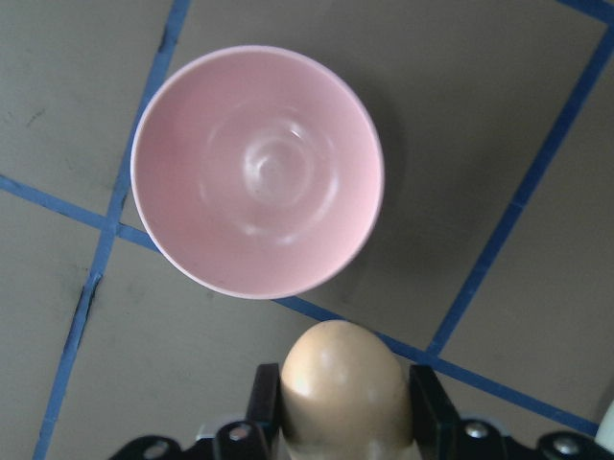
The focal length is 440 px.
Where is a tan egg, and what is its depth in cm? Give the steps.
Position in the image: (343, 383)
Endpoints: (281, 390), (408, 390)
Size in the image = 408 - 281 = 127 px
Real size ≈ 4.2 cm
Distance from the camera = focal length × real size / size in the image = 440 × 4.2 / 127 = 14.6 cm
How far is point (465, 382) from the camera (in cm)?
30.9
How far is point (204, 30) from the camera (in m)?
0.270
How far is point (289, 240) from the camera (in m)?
0.279
